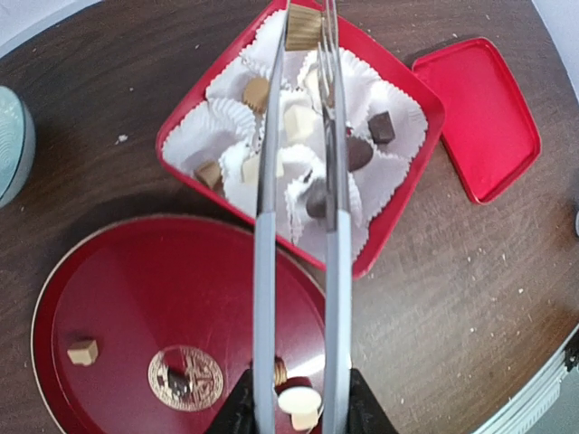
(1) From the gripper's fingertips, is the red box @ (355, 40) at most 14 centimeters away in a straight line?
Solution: Nope.
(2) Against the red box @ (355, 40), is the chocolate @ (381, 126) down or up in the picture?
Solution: Down.
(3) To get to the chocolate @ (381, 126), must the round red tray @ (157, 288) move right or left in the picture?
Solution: Right.
